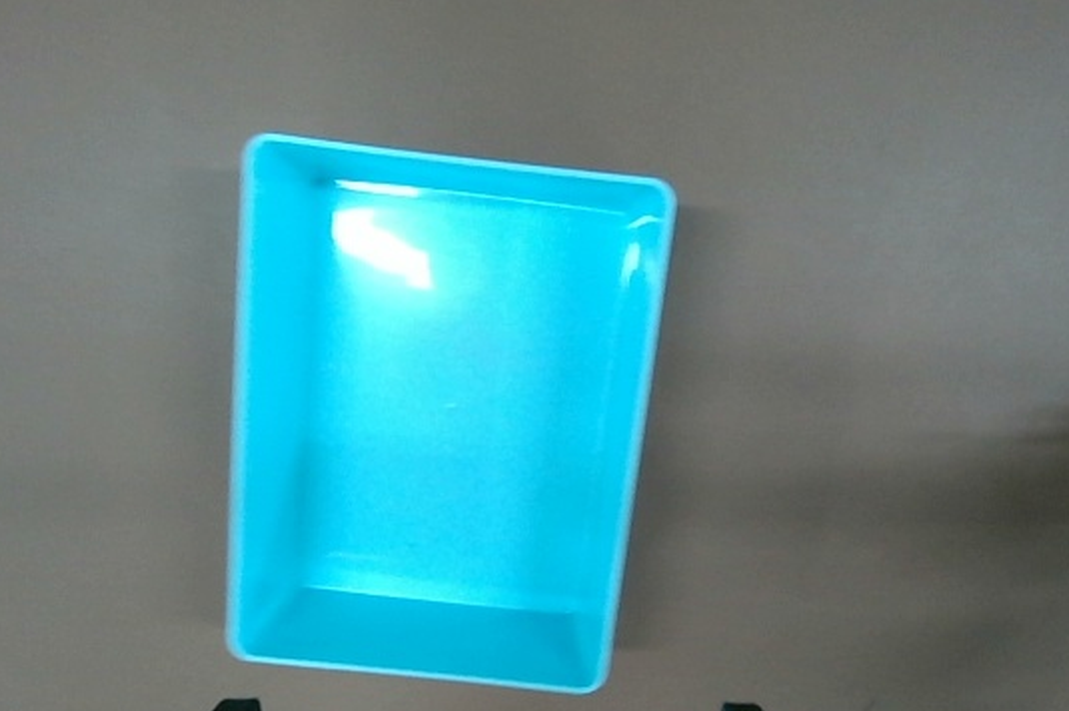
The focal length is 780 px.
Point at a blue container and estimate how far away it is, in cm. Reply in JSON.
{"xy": [446, 330], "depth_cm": 55.0}
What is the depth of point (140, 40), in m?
0.504
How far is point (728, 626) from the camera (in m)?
0.608
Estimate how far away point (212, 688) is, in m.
0.609
